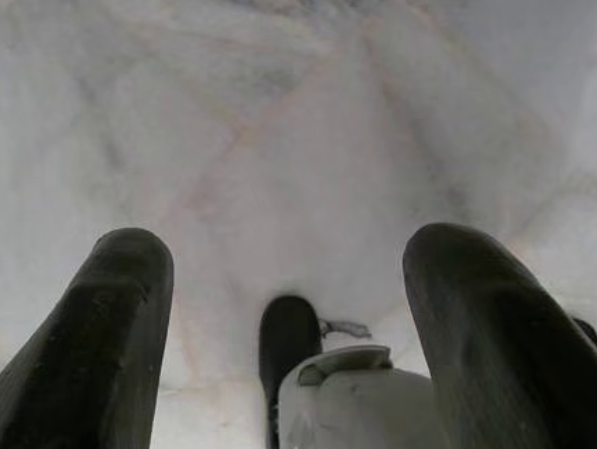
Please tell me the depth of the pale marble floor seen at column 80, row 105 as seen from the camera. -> Roughly 25.3 in.
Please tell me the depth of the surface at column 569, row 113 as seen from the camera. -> Roughly 27.3 in.
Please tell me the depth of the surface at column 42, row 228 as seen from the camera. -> Roughly 25.0 in.
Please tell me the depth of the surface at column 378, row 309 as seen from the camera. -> Roughly 25.9 in.
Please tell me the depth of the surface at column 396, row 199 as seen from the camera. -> Roughly 26.2 in.
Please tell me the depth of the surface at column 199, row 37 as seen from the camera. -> Roughly 25.9 in.
